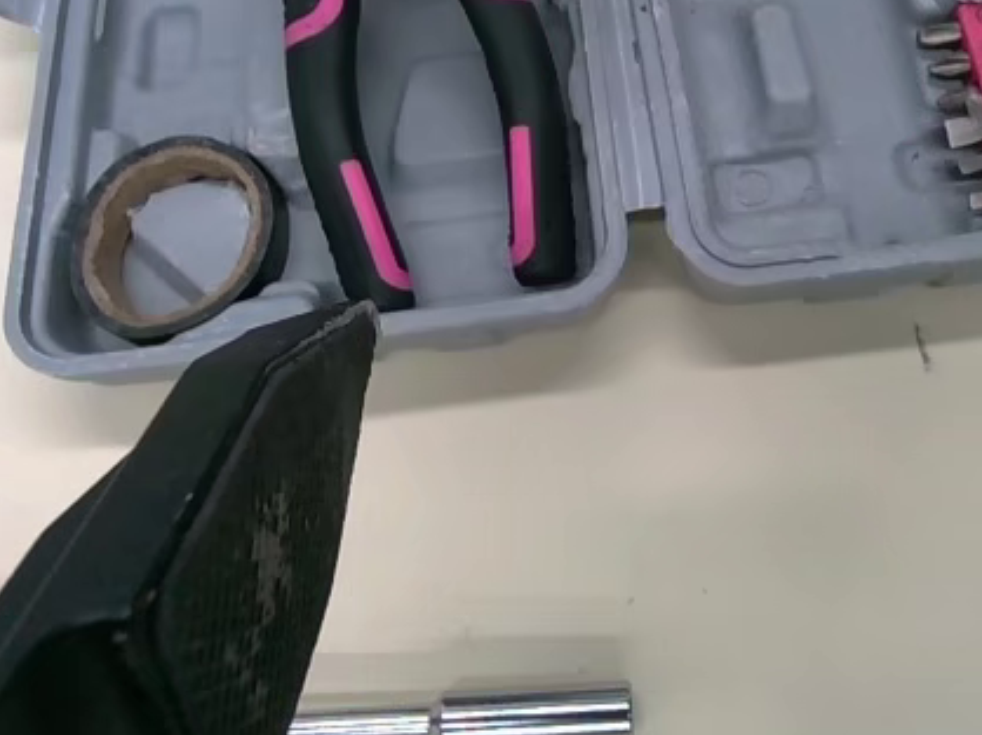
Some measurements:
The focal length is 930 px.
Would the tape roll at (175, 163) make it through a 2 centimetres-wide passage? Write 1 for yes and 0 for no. 0
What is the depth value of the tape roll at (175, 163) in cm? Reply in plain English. In camera coordinates, the tape roll at (175, 163) has a depth of 19.4 centimetres.
